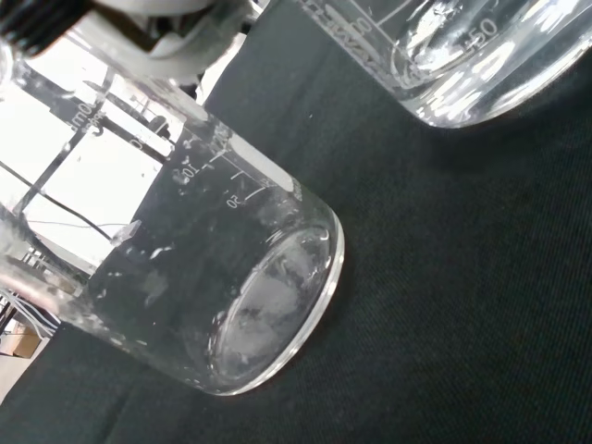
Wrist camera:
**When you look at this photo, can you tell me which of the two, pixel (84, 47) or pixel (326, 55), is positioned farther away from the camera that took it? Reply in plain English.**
The more distant is pixel (326, 55).

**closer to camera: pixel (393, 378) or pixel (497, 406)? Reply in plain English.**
I'd say pixel (497, 406).

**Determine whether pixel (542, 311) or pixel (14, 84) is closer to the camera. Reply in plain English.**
Pixel (542, 311) is closer.

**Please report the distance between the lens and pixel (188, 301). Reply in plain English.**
I'd estimate 0.135 m.

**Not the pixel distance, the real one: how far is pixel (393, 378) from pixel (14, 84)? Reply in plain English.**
Estimated: 0.093 m.

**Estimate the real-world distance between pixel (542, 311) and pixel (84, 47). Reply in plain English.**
About 0.102 m.

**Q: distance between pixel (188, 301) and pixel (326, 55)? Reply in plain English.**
Somewhere around 0.182 m.

